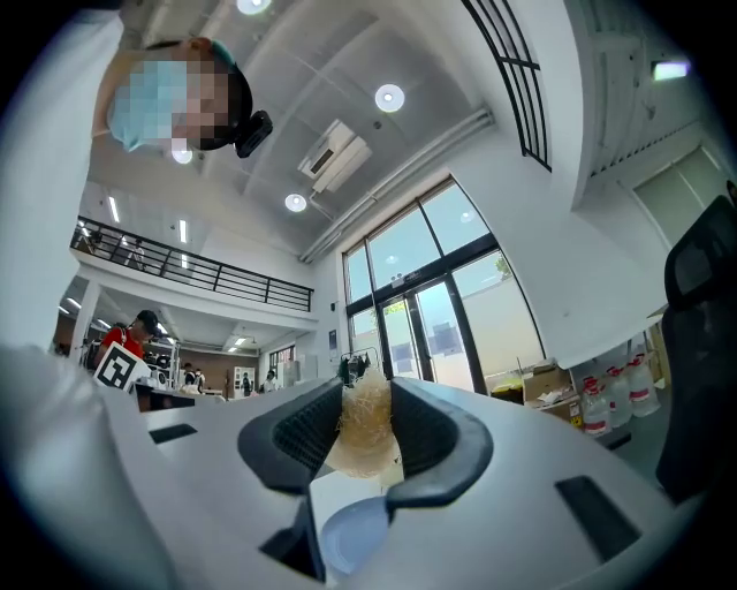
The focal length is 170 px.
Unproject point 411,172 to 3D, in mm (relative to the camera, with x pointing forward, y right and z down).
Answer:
(3213, 977, -2534)

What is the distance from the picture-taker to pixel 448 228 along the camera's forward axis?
9.621ft

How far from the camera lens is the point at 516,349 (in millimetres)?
1785

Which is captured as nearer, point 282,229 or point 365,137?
point 365,137

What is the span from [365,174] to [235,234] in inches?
152.34

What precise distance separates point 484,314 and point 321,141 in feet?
14.162

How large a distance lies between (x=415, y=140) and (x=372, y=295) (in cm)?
390.6

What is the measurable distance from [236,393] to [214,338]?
2.478 m

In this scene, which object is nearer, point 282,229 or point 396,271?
point 396,271

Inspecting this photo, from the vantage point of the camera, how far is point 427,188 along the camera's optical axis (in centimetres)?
337.0

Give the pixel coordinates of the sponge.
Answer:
(367, 435)

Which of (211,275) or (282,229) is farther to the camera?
(282,229)

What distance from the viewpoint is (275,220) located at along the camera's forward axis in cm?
478.3

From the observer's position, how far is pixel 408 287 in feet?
10.545

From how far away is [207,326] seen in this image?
4.003m

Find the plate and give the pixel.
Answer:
(351, 534)

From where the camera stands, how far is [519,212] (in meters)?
1.848

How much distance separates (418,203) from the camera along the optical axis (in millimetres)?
3511

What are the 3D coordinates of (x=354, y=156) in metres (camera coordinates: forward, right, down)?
(3.160, -0.247, -2.888)
